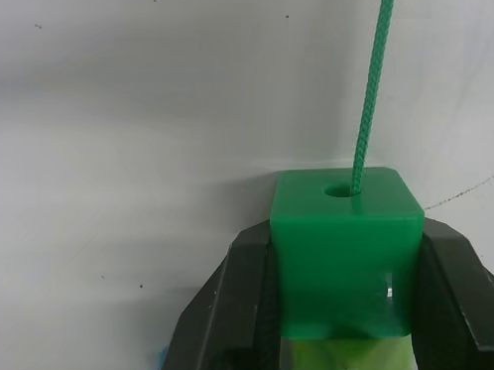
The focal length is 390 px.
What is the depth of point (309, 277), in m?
0.077
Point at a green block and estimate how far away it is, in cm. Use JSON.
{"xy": [347, 248], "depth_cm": 7.4}
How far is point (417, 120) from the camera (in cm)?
9.7
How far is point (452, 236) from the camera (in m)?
0.075
